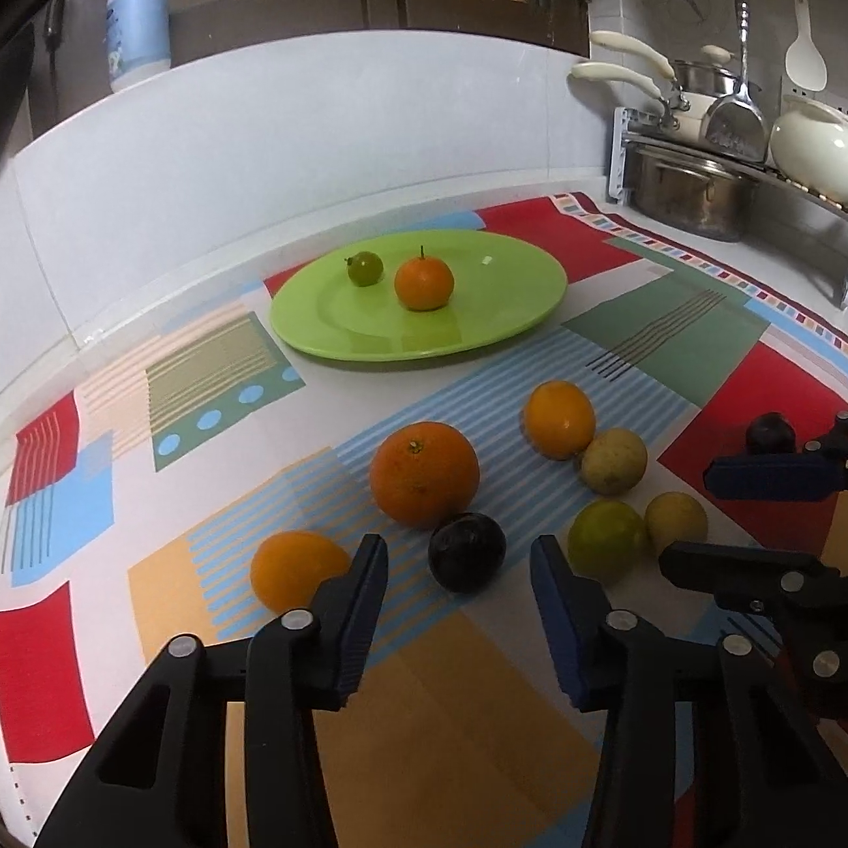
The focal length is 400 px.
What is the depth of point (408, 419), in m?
0.196
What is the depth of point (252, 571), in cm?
11.5
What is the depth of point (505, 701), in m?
0.107
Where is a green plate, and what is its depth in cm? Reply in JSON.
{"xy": [503, 294], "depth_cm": 26.9}
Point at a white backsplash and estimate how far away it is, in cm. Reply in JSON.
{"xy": [307, 137], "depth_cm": 26.0}
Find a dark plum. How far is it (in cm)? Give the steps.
Position in the image: (467, 552)
Endpoints: (433, 576), (502, 530)
Apparent size = √((502 − 433)² + (576 − 530)²) = 83 px
Real size ≈ 2.7 cm
Depth = focal length × real size ÷ apparent size = 400 × 2.7 ÷ 83 = 13.0 cm
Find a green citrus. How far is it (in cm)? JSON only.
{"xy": [607, 542], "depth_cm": 12.3}
